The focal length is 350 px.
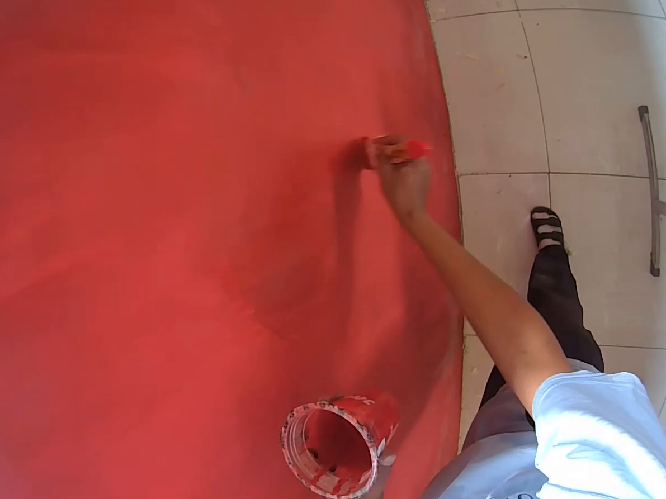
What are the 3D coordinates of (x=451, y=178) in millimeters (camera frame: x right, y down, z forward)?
(394, -247, 1100)

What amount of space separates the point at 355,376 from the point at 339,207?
0.911ft

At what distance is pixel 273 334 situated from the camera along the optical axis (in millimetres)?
393

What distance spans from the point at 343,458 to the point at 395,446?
19.25 inches

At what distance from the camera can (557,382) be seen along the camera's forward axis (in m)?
0.23

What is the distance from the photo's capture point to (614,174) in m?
0.80

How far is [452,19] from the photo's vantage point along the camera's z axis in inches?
38.57

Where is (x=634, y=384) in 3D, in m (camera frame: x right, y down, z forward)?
(0.271, 0.109, 0.200)

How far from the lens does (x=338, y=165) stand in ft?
1.65

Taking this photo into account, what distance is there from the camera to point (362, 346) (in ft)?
1.88

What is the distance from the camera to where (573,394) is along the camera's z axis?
8.01 inches

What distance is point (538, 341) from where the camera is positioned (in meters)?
0.29

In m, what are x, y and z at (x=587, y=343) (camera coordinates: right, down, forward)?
(0.444, 0.148, 0.463)

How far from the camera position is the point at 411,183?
1.389 feet
